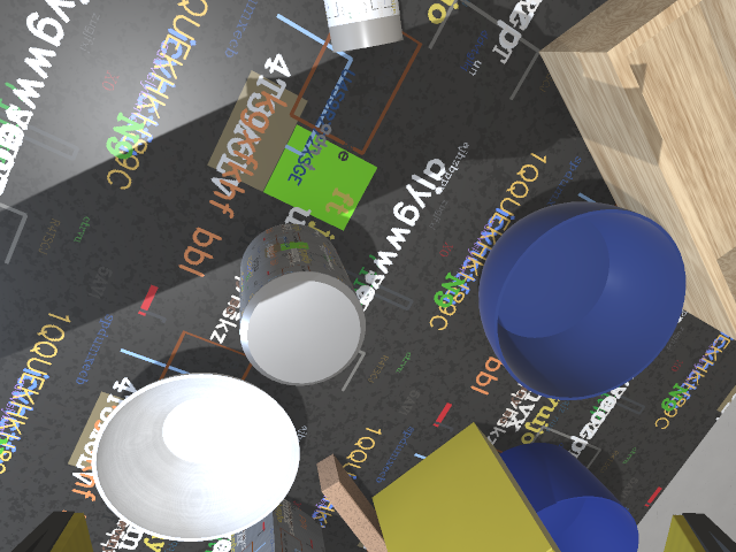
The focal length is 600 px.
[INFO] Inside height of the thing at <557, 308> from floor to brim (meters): 0.07
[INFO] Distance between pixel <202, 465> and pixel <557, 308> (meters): 0.32
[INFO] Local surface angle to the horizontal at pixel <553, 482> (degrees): 87
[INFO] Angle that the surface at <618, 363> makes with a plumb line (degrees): 5
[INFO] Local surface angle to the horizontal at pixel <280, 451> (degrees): 46
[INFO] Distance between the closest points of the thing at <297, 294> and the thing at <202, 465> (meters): 0.04
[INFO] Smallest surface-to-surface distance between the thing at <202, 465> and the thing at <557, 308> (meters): 0.16
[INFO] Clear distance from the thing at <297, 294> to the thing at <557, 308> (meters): 0.10
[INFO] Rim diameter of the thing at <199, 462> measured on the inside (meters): 0.14
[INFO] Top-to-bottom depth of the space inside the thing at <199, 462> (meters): 0.04
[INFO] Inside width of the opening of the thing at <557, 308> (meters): 0.14
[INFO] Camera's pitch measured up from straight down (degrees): 23
